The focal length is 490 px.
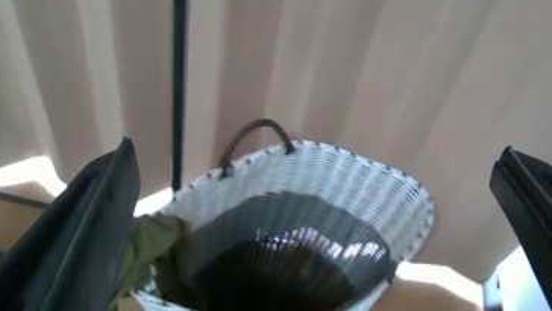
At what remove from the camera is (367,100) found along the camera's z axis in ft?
3.194

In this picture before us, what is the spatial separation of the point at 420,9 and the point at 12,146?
104.9 centimetres

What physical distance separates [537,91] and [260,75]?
519mm

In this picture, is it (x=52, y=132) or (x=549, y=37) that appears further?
(x=52, y=132)

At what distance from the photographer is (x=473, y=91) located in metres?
0.917

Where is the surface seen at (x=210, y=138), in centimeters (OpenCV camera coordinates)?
(-14.8, -3.6, 113.5)

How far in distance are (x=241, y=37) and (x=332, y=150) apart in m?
0.271

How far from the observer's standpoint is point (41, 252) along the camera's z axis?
0.431ft

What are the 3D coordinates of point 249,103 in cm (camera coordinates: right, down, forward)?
(-5.3, -10.7, 104.7)

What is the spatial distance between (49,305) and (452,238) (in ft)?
4.079

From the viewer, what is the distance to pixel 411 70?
908 mm

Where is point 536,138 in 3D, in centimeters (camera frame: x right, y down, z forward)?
(52.0, -3.3, 97.0)

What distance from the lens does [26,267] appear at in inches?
4.96

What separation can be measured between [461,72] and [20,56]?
0.881 m

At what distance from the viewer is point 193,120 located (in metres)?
1.114

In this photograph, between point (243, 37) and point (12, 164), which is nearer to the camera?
point (243, 37)

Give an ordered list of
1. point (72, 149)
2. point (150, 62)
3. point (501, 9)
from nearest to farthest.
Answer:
point (501, 9), point (150, 62), point (72, 149)

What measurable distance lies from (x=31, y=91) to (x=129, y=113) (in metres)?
0.226

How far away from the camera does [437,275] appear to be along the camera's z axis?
133.2 cm

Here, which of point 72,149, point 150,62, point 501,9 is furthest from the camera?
point 72,149

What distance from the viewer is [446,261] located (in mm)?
1306

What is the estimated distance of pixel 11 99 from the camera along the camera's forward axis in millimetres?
1170

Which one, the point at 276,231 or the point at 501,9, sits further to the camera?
the point at 276,231
